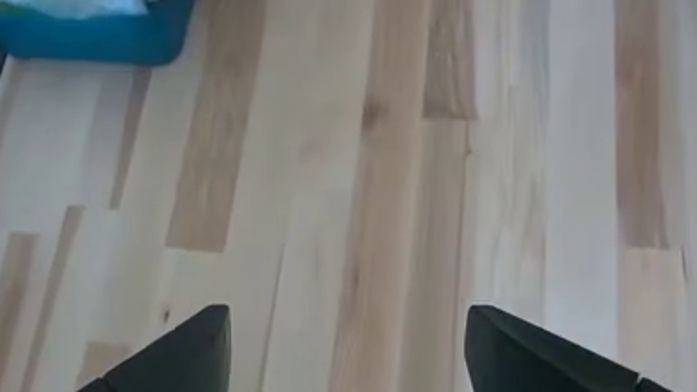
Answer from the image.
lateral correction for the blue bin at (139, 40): 13 cm left.
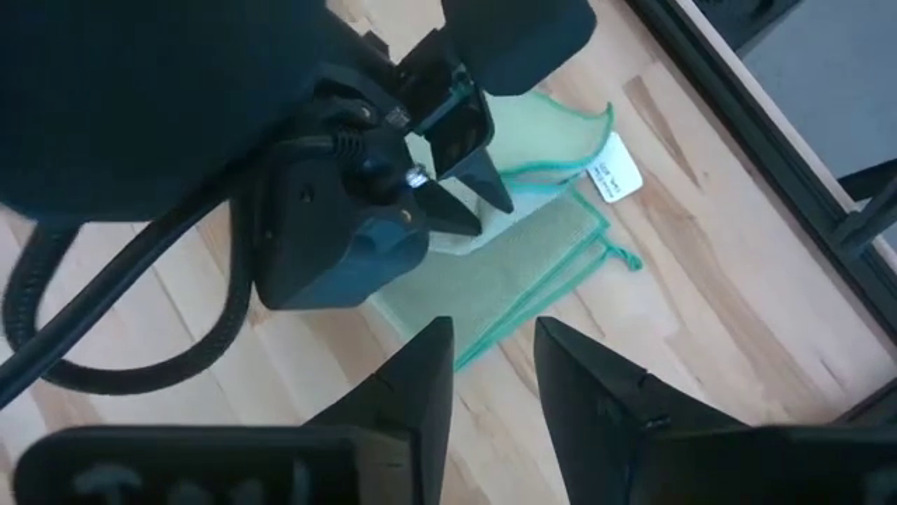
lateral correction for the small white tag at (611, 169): 12 cm right.
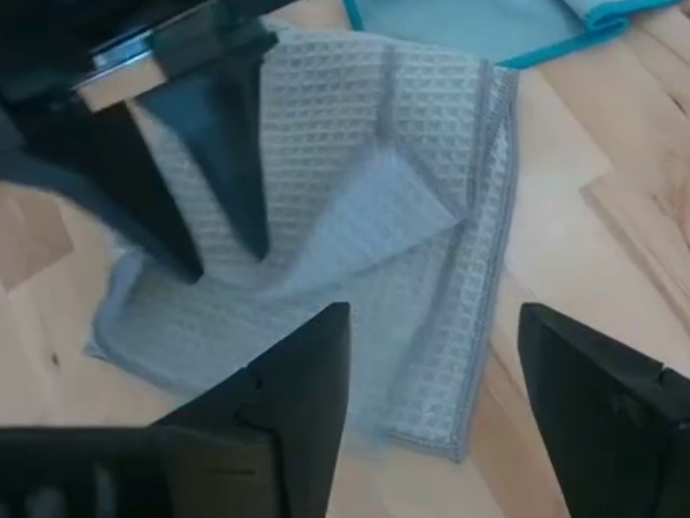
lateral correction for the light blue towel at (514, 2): 6 cm right.
